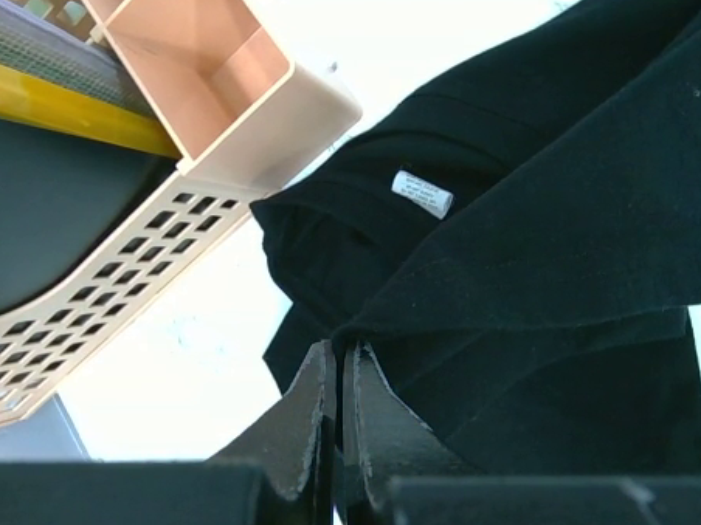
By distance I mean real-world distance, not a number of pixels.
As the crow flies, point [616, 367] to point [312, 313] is 15.0 centimeters.
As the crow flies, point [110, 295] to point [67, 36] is 13.7 centimeters.
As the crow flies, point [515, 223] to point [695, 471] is 17.6 centimeters.
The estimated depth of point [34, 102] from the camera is 21.7 centimeters.
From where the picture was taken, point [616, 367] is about 28.0 centimeters away.
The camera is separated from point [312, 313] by 31.7 centimeters.
